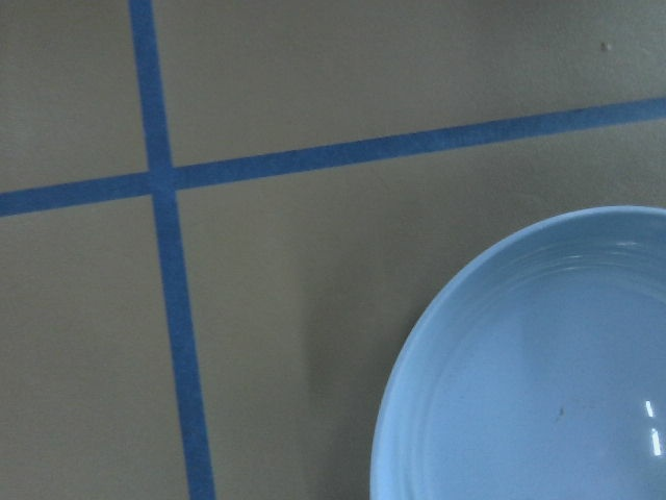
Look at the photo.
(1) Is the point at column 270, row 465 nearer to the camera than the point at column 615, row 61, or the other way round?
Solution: The point at column 270, row 465 is closer to the camera.
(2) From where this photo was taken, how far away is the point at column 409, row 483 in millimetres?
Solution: 182 mm or so.
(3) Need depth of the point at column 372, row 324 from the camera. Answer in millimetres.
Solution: About 199 mm from the camera.
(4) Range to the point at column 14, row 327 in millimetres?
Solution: Maybe 189 mm.
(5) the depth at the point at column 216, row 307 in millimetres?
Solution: The depth is 195 mm.
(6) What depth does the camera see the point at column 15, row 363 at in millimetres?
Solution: It's roughly 188 mm from the lens.
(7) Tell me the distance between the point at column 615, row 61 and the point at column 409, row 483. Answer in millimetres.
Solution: Approximately 203 mm.
